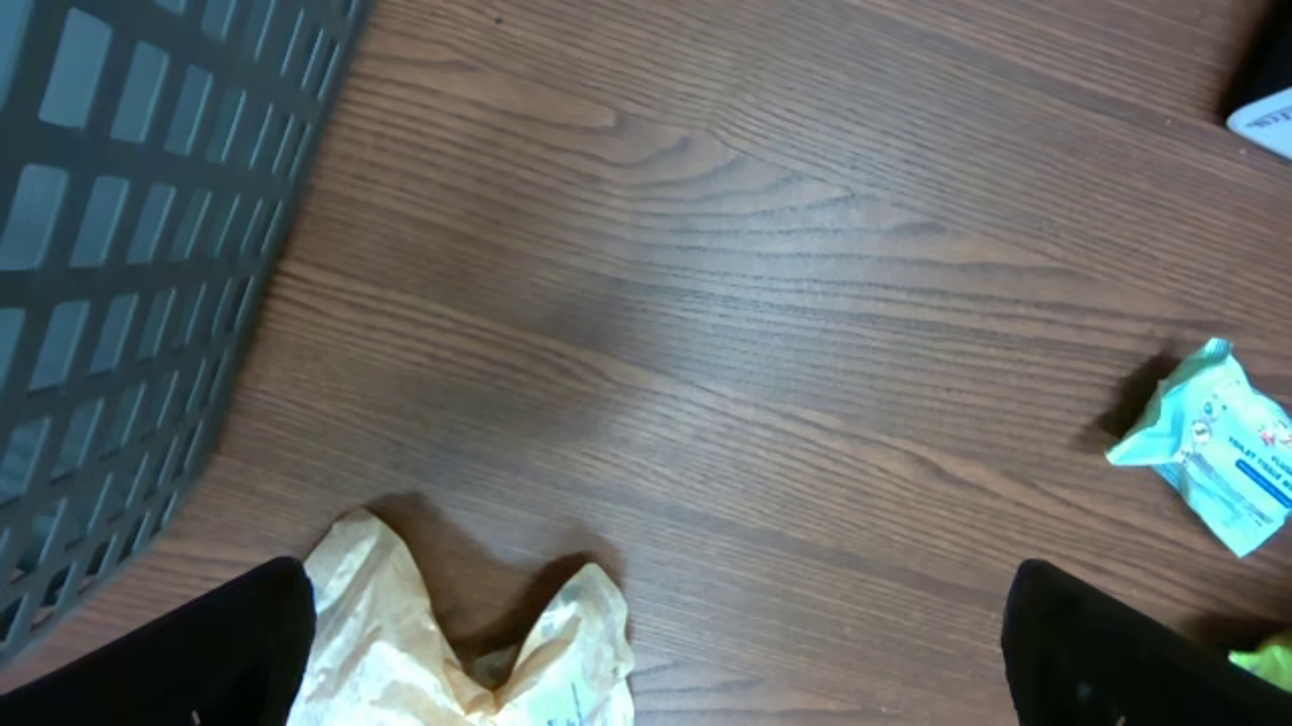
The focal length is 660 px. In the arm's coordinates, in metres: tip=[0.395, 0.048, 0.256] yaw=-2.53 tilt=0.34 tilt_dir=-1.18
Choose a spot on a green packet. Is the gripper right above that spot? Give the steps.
Green packet: at (1208, 436)
Spot straight below the gripper: (609, 365)
Gap right in the image: about 0.321 m
Gap up in the image: about -0.035 m
Image right, in the arm's axes = (cos(yaw), sin(yaw)) = (cos(-2.53), sin(-2.53)) = (-0.819, -0.574)
Image up, in the arm's axes = (-sin(yaw), cos(yaw)) = (0.574, -0.819)
Move = gap right * image right + gap up * image up = 0.321 * (-0.819, -0.574) + (-0.035) * (0.574, -0.819) = (-0.283, -0.156) m
Goal = tip + move = (0.395, 0.048) + (-0.283, -0.156) = (0.112, -0.108) m
Distance to move = sqrt((-0.283)^2 + (-0.156)^2) = 0.323 m
Lined up (within 0.02 m)? 0.323 >= 0.02, so no
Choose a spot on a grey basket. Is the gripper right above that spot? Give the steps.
Grey basket: at (168, 93)
Spot straight below the gripper: (609, 365)
Gap right in the image: about -0.128 m
Gap up in the image: about 0.097 m
Image right, in the arm's axes = (cos(yaw), sin(yaw)) = (cos(-2.53), sin(-2.53)) = (-0.819, -0.574)
Image up, in the arm's axes = (-sin(yaw), cos(yaw)) = (0.574, -0.819)
Move = gap right * image right + gap up * image up = -0.128 * (-0.819, -0.574) + 0.097 * (0.574, -0.819) = (0.161, -0.006) m
Goal = tip + move = (0.395, 0.048) + (0.161, -0.006) = (0.556, 0.042) m
Distance to move = sqrt(0.161^2 + (-0.006)^2) = 0.161 m
Lined up (within 0.02 m)? 0.161 >= 0.02, so no
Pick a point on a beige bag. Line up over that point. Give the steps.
Beige bag: at (384, 674)
Spot straight below the gripper: (609, 365)
Gap right in the image: about -0.109 m
Gap up in the image: about -0.143 m
Image right, in the arm's axes = (cos(yaw), sin(yaw)) = (cos(-2.53), sin(-2.53)) = (-0.819, -0.574)
Image up, in the arm's axes = (-sin(yaw), cos(yaw)) = (0.574, -0.819)
Move = gap right * image right + gap up * image up = -0.109 * (-0.819, -0.574) + (-0.143) * (0.574, -0.819) = (0.007, 0.180) m
Goal = tip + move = (0.395, 0.048) + (0.007, 0.180) = (0.402, 0.228) m
Distance to move = sqrt(0.007^2 + 0.180^2) = 0.180 m
Lined up to begin with (within 0.02 m)? 0.180 >= 0.02, so no
